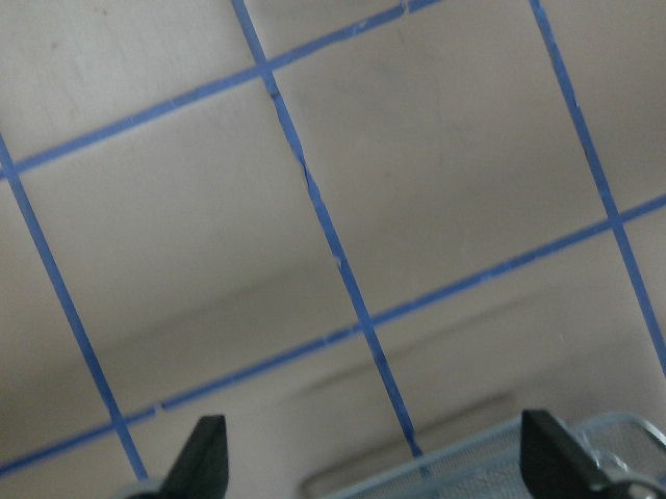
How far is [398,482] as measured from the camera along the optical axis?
0.421 metres

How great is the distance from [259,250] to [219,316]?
6.9 centimetres

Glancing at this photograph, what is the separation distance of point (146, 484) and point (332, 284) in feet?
0.810

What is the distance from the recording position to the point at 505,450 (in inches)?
16.61

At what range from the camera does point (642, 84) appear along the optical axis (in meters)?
0.423

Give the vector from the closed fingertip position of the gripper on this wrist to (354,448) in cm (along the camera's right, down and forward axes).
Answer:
(0.5, 12.2, 27.5)

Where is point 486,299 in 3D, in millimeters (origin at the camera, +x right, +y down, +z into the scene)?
(134, 45, 430)

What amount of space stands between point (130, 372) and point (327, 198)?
234 millimetres

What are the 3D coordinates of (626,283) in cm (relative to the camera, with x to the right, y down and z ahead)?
(26.1, 3.0, 43.1)

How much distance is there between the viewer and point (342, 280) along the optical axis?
0.428 m

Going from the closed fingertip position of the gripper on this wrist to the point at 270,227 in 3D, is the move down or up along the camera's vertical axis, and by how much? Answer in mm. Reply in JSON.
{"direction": "up", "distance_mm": 77}

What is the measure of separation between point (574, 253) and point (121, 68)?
42.9cm

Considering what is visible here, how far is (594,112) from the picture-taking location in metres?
0.424

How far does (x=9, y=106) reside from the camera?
0.418 metres

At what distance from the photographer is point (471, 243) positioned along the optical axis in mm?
428

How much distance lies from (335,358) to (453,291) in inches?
4.73

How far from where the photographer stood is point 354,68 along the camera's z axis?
1.376 feet

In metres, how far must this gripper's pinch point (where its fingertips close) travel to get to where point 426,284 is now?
0.279

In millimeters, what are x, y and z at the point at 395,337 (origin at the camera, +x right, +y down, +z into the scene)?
(54, 78, 431)

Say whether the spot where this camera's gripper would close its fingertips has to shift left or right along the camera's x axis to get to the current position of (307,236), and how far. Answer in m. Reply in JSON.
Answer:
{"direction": "left", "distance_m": 0.036}

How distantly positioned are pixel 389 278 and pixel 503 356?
0.124m

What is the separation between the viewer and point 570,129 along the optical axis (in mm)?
424
